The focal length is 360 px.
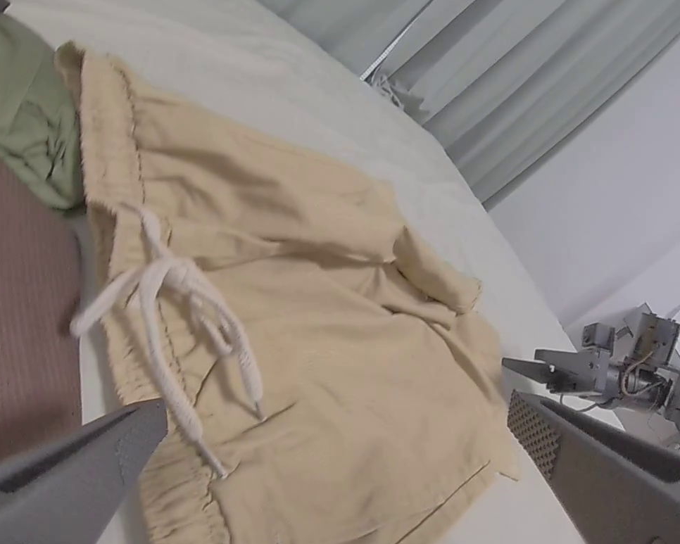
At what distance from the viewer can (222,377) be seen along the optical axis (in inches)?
6.77

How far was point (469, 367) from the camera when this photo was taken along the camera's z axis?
15.61 inches

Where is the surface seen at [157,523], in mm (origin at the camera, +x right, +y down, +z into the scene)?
(-71, 102, 122)

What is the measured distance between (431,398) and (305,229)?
183 millimetres

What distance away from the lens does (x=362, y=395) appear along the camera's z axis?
0.260 meters

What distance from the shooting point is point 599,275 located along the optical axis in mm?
1901

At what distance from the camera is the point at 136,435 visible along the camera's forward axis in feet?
0.267

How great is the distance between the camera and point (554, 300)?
204.4cm

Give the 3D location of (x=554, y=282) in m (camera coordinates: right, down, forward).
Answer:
(1.292, 0.091, 2.036)

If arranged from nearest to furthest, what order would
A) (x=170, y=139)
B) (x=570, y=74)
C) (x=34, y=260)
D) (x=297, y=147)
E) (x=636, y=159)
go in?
1. (x=34, y=260)
2. (x=170, y=139)
3. (x=297, y=147)
4. (x=570, y=74)
5. (x=636, y=159)

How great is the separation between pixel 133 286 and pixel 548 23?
1815mm

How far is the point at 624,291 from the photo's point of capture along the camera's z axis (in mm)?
1895

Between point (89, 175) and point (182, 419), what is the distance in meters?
0.122

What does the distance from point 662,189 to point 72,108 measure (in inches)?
98.32

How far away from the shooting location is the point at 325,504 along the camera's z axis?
0.179 m

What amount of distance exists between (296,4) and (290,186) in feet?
3.604

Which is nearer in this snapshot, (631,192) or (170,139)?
(170,139)

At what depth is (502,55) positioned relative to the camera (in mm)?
1307

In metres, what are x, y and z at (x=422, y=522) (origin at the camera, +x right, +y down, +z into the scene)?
(0.051, 0.158, 0.205)

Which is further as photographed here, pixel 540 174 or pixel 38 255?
pixel 540 174

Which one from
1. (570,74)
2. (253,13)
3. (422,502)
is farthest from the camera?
(570,74)

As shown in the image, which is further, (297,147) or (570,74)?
(570,74)

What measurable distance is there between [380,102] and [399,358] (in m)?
1.100
